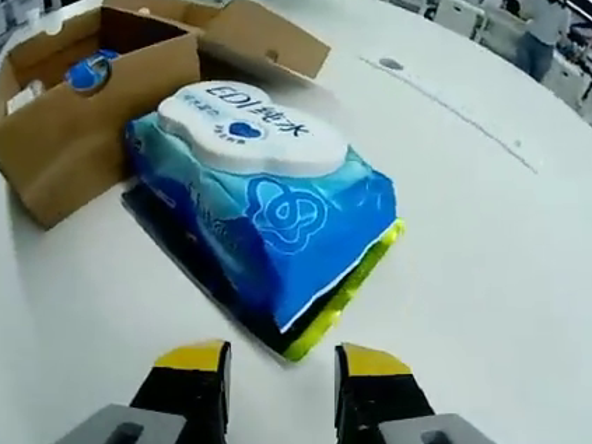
Input: the spot at (249,90) or the spot at (454,52) nearer to camera
Tell me briefly.
Output: The spot at (249,90) is closer.
Input: Give me the depth of the spot at (88,387). Answer in mm. Tell me briefly.
Output: Its depth is about 108 mm.
Input: distance from the spot at (88,387) to the spot at (177,163) (mm)? Tell me briefly.
Output: ~128 mm
Input: In this picture, how far from the camera is the spot at (177,163) (mm)? Tell me briefly.
Output: Estimated at 130 mm.
Input: Need depth of the spot at (343,21) from the camera. Answer in mm. Tell me briefly.
Output: Roughly 510 mm.
Input: In terms of depth, which comes first from the camera: the spot at (356,27) or the spot at (296,373)? Tell me briefly.
Output: The spot at (296,373) is the nearer one.
